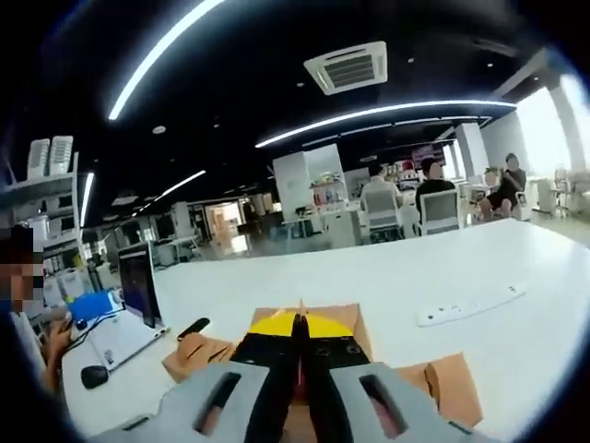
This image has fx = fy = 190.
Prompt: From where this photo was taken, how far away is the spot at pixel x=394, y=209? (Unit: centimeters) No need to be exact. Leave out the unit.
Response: 234

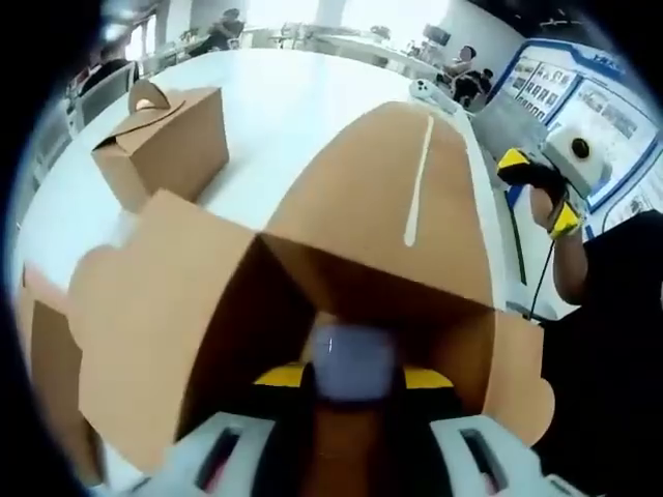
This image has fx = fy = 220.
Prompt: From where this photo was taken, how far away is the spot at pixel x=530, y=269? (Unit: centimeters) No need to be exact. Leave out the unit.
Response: 122

